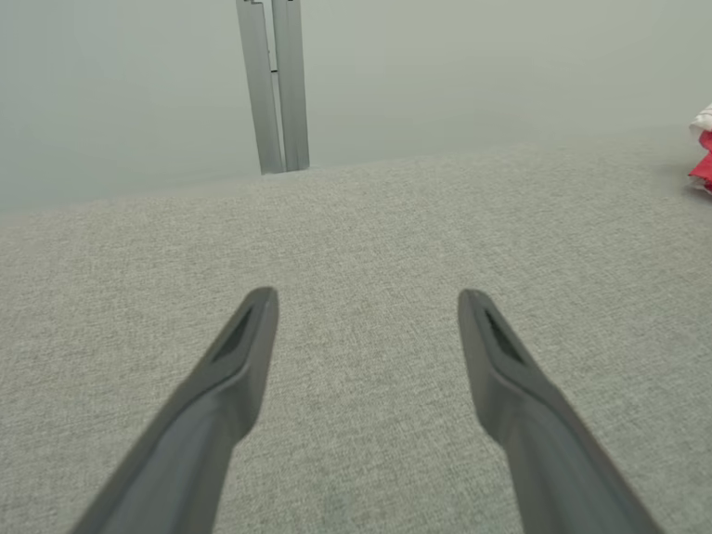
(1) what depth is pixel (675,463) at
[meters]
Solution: 0.160 m
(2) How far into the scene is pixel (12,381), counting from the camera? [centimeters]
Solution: 18.8 cm
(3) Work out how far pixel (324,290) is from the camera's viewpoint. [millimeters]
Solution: 235 mm
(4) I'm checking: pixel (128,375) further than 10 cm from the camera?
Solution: yes
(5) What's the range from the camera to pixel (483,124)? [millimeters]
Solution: 771 mm
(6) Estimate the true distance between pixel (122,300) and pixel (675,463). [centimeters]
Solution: 25.4 cm
